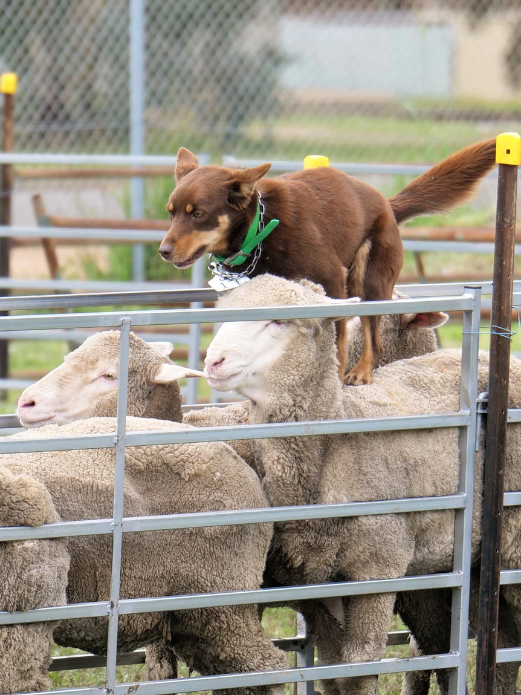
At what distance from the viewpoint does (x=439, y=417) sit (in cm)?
556

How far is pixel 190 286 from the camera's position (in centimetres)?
1523

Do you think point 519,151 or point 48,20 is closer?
point 519,151

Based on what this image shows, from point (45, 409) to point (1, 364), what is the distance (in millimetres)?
9653

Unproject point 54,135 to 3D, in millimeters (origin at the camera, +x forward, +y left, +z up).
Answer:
(21000, 2253, 2322)

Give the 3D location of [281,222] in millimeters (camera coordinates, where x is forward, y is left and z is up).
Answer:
(6309, -69, 409)

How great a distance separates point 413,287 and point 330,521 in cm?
175

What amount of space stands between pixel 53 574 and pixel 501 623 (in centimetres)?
237

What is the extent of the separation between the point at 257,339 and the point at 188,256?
98 cm

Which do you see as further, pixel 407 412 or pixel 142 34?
pixel 142 34

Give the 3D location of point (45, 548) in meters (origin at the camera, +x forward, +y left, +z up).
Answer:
(4.67, 0.52, -0.49)

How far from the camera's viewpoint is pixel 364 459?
561 cm

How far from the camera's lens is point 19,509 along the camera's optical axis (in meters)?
4.59

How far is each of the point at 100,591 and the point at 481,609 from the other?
1281mm

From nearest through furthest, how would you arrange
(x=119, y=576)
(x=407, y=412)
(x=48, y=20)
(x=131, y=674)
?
1. (x=119, y=576)
2. (x=407, y=412)
3. (x=131, y=674)
4. (x=48, y=20)

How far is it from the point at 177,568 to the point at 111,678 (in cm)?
40

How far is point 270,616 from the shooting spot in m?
8.62

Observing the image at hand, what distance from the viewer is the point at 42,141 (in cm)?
2064

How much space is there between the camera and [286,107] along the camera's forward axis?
2083cm

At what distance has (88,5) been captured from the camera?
19953 mm

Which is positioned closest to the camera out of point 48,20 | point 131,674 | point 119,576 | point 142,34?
point 119,576

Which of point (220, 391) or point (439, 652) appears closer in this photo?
point (220, 391)

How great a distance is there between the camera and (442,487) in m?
5.75
